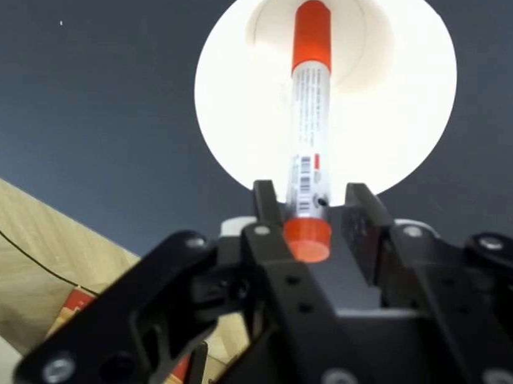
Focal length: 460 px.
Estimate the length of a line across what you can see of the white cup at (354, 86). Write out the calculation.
True span ≈ 8.9 cm
Endpoints: (198, 66), (453, 99)
Span in the image = √((453 - 198)² + (99 - 66)²) = 257 px
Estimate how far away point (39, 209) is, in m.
1.309
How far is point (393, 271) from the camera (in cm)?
12.2
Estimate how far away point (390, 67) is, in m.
0.194
